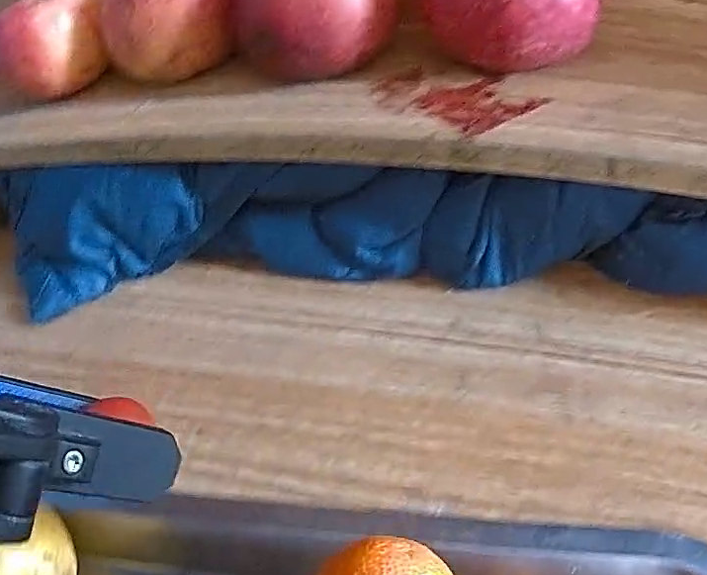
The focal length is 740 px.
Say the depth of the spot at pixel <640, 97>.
~25.1 cm

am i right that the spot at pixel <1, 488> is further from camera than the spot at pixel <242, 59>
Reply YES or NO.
NO

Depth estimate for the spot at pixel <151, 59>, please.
~29.6 cm

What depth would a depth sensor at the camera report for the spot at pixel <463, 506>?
~20.8 cm

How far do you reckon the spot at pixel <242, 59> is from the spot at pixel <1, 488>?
~25.3 cm

